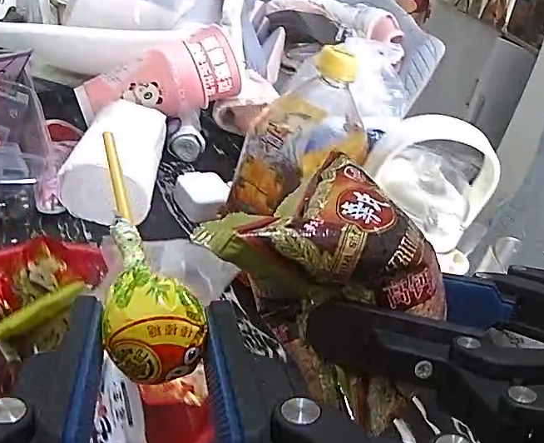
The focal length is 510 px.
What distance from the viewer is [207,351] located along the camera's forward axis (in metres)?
0.108

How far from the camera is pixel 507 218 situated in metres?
0.739

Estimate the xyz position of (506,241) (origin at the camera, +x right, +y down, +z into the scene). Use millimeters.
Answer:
(201, 20, 401)

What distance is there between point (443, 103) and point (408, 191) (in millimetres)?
2089

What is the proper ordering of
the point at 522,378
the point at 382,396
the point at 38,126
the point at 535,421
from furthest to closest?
the point at 38,126 → the point at 382,396 → the point at 522,378 → the point at 535,421

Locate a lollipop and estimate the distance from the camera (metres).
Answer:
(151, 335), 0.106 metres

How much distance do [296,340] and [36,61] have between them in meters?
0.512

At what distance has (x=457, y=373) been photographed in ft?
0.382

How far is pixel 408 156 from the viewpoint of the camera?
339 mm

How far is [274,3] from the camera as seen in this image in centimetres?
72.9

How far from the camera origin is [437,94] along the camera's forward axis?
225.2 cm

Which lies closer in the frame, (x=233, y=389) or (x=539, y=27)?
(x=233, y=389)

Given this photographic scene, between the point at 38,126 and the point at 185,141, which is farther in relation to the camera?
the point at 185,141

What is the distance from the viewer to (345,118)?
1.214 feet

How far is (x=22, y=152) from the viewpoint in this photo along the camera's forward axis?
0.389 meters

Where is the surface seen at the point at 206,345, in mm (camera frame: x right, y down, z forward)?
(-14, 28, 112)

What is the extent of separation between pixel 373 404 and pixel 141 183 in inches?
12.44

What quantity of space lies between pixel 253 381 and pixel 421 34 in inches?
26.57
